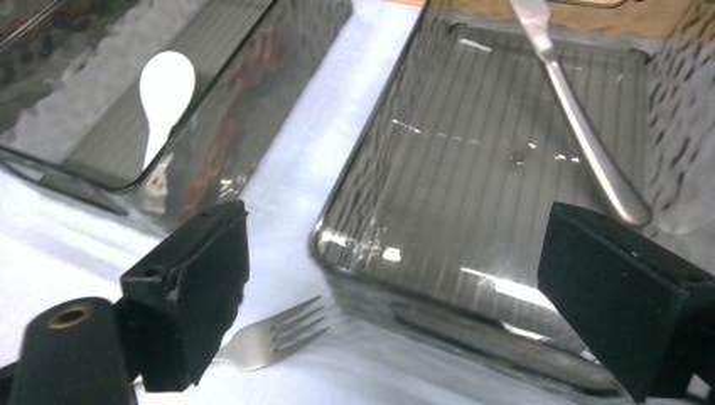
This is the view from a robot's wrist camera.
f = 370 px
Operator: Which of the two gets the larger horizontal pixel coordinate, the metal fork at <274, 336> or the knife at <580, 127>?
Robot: the knife
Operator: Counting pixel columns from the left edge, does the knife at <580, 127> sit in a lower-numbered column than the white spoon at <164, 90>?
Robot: no
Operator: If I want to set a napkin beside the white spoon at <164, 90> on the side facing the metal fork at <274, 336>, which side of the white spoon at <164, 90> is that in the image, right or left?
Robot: right
